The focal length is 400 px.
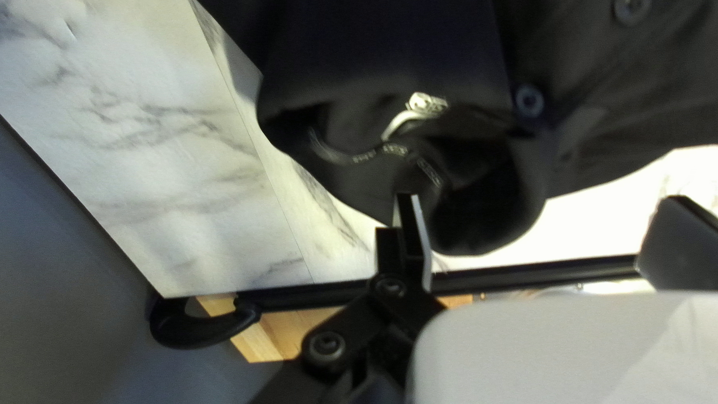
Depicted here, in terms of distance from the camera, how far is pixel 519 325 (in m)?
0.072

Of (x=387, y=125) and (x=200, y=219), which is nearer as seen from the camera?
(x=387, y=125)

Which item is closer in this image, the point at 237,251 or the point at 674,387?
the point at 674,387

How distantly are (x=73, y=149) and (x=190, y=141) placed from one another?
0.279 ft

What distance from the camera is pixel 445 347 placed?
0.070 m

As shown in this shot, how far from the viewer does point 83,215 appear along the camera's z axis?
1.086 feet

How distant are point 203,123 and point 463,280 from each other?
0.258 metres

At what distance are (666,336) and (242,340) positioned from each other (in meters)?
0.489

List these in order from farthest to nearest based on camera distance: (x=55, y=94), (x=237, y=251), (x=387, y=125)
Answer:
(x=237, y=251), (x=55, y=94), (x=387, y=125)

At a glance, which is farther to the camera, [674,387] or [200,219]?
[200,219]

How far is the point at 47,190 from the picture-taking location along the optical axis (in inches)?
12.05

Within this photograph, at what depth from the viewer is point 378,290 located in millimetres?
100

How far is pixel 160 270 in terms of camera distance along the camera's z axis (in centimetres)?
38.2

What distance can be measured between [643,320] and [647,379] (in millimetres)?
14

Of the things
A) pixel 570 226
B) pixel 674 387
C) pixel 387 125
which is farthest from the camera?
pixel 570 226

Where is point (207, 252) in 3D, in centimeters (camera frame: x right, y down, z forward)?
(-13.7, 3.7, 36.3)

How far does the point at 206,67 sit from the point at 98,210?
16.9 cm

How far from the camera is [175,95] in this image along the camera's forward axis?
256 mm

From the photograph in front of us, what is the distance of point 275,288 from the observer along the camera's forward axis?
1.315 feet

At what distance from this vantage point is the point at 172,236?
34.9cm

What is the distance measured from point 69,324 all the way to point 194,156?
0.172m

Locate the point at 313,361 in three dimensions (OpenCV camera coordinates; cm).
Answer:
(-1.0, 3.3, 8.9)

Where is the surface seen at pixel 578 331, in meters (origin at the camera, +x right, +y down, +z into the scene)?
(0.038, 0.021, 0.070)
